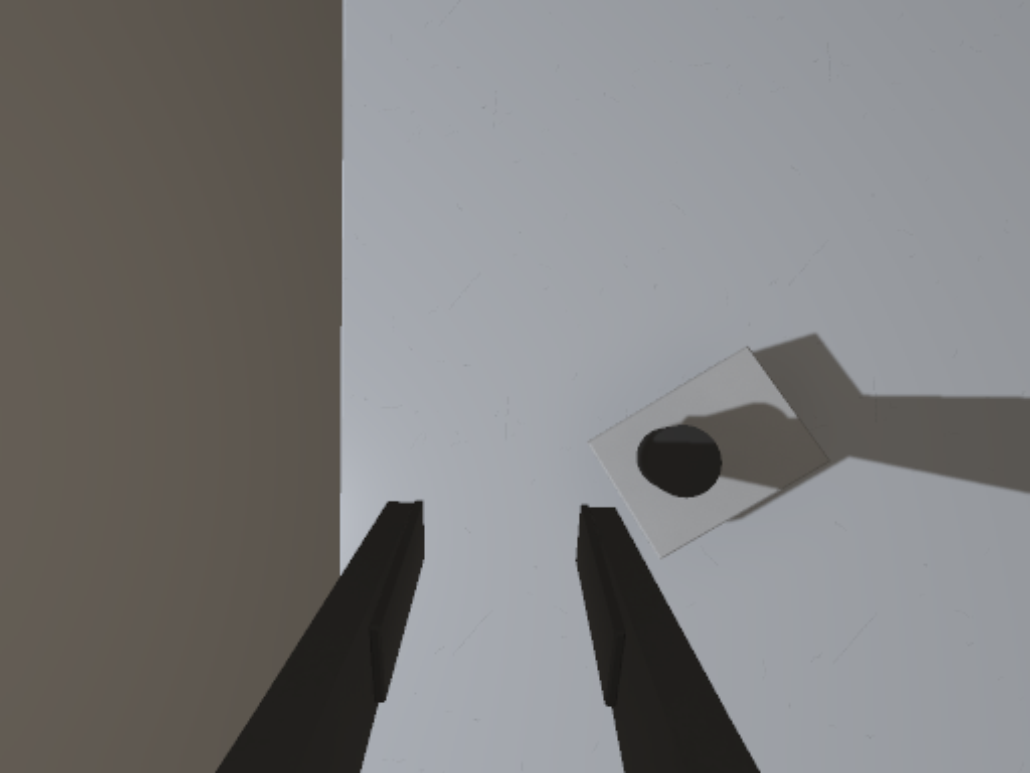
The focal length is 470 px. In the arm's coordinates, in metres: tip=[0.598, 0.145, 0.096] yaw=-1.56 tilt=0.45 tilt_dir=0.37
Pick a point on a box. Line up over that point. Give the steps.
Box: pixel (745, 441)
Spot straight below the gripper: (540, 488)
Error right in the picture ≈ 0.084 m
Error up in the picture ≈ 0.026 m
Picture right, in the arm's axes = (cos(yaw), sin(yaw)) = (cos(-1.56), sin(-1.56)) = (0.011, -1.000)
Picture up, in the arm's axes = (-sin(yaw), cos(yaw)) = (1.000, 0.011)
Move = error right × picture right + error up × picture up = 0.084 × (0.011, -1.000) + 0.026 × (1.000, 0.011) = (0.027, -0.084) m
New position = tip + move = (0.598, 0.145) + (0.027, -0.084) = (0.625, 0.061) m
Distance to move = √(0.027² + (-0.084)²) = 0.088 m
Lined up before the move (within 0.02 m)? 0.088 ≥ 0.02, so no
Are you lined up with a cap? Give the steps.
Cap: pixel (680, 459)
Spot straight below the gripper: (540, 488)
Error right in the picture ≈ 0.053 m
Error up in the picture ≈ 0.018 m
Picture right, in the arm's axes = (cos(yaw), sin(yaw)) = (cos(-1.56), sin(-1.56)) = (0.011, -1.000)
Picture up, in the arm's axes = (-sin(yaw), cos(yaw)) = (1.000, 0.011)
Move = error right × picture right + error up × picture up = 0.053 × (0.011, -1.000) + 0.018 × (1.000, 0.011) = (0.019, -0.053) m
New position = tip + move = (0.598, 0.145) + (0.019, -0.053) = (0.617, 0.092) m
Distance to move = √(0.019² + (-0.053)²) = 0.056 m
Lined up (within 0.02 m)? 0.056 ≥ 0.02, so no
